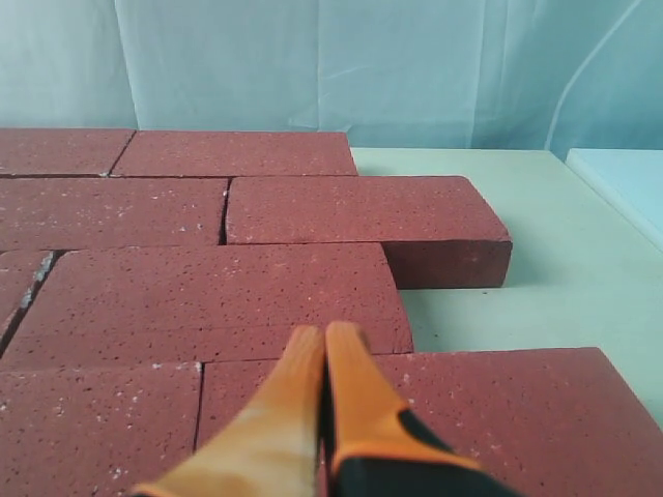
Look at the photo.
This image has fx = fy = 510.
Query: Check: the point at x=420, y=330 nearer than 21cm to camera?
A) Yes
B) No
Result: B) No
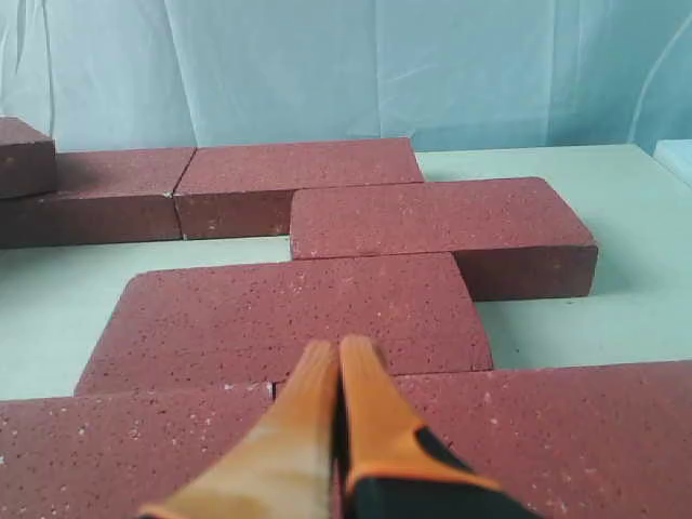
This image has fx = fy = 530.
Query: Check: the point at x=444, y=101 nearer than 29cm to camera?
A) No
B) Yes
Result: A) No
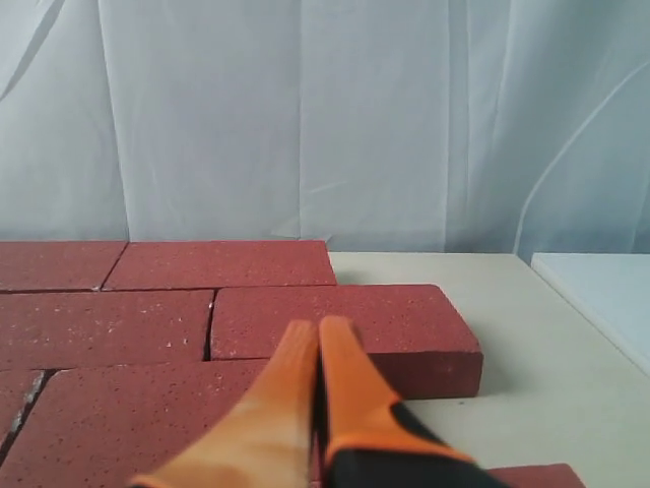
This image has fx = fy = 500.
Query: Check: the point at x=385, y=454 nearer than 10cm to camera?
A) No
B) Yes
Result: B) Yes
